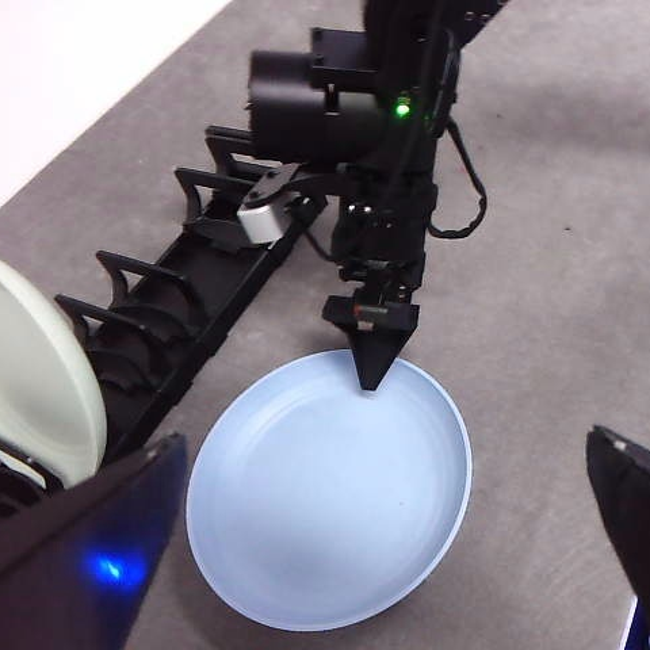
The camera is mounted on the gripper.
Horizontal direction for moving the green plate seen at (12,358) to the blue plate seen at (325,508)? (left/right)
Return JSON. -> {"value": "right"}
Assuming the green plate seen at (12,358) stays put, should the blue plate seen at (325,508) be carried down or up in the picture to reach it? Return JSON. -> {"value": "up"}
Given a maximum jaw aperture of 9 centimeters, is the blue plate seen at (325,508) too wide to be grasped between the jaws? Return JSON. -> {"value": true}
